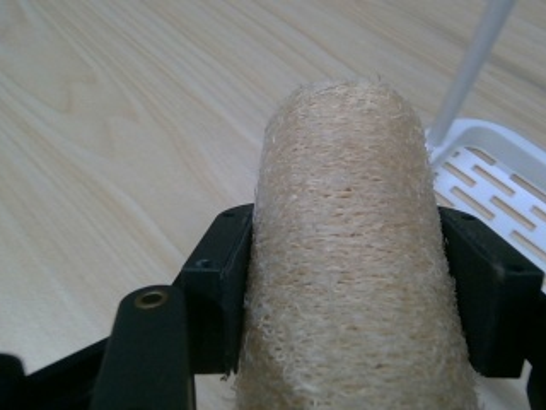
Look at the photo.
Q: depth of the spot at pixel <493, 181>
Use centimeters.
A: 16.6 cm
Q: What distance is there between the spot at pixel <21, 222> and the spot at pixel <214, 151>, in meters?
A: 0.090 m
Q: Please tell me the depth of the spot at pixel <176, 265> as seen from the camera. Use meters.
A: 0.158 m
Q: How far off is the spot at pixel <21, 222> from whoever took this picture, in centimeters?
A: 17.4 cm
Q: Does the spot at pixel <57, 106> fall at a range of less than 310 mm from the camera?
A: Yes
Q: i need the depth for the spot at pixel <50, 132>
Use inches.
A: 7.8 in
